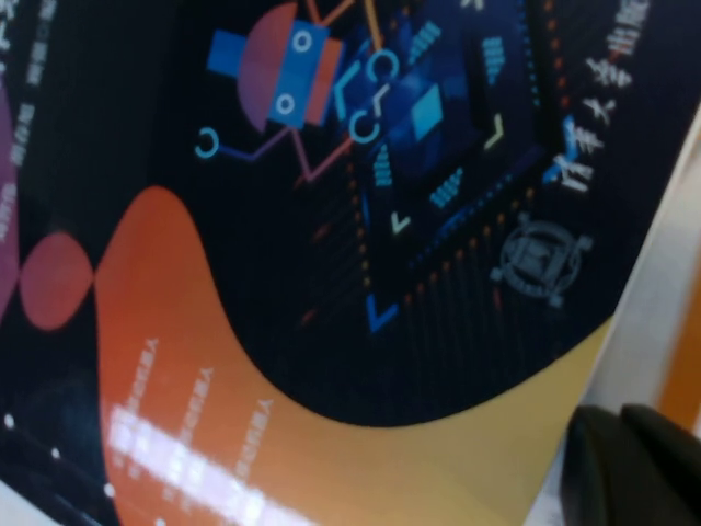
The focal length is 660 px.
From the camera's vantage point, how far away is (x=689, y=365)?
5.00 inches

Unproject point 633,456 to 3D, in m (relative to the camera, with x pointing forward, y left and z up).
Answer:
(0.096, -0.041, -0.026)

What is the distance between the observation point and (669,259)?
0.418ft

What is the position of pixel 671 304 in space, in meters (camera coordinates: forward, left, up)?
(0.128, -0.062, -0.005)

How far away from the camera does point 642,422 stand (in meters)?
0.107

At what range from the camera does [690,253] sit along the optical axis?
0.126 meters

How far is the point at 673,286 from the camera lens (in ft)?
0.418

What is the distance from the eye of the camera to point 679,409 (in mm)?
128

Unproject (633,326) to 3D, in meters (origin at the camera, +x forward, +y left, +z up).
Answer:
(0.130, -0.056, -0.009)

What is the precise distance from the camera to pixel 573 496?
0.112m

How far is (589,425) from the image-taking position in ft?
0.350

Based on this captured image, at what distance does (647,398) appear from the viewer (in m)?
0.130
